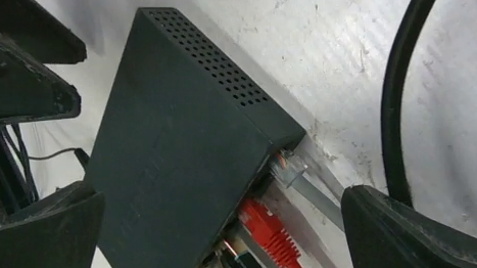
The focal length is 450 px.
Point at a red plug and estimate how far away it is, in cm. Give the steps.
Location: (260, 221)
Opposite edges: (243, 203), (296, 262)
Span in pixels = sqrt((296 - 243)^2 + (262 - 203)^2) = 79 px
True span ≈ 3.5 cm
Distance from the camera = focal length * true span / span in pixels = 450 * 3.5 / 79 = 19.9 cm
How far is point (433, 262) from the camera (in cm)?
8.5
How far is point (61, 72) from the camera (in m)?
0.329
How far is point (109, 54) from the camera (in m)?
0.284
